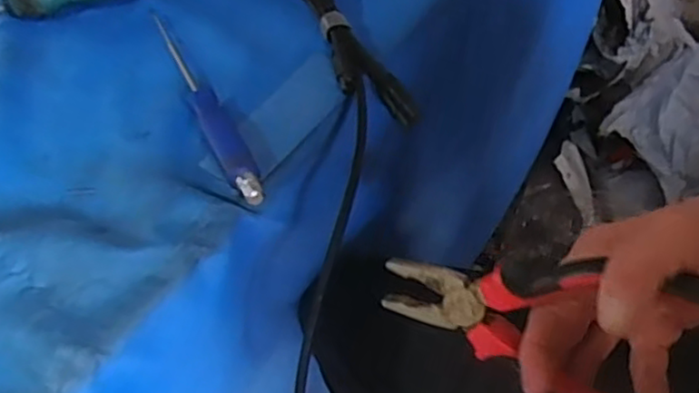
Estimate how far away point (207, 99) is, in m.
0.420
